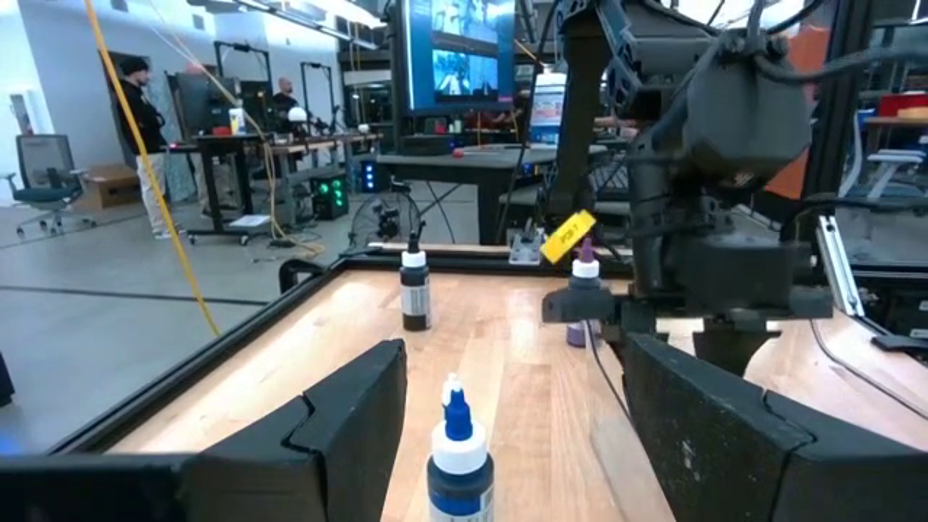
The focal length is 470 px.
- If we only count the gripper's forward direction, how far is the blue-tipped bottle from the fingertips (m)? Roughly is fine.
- 0.08 m
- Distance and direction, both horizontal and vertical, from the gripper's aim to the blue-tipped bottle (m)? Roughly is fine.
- 0.02 m to the left and 0.11 m down
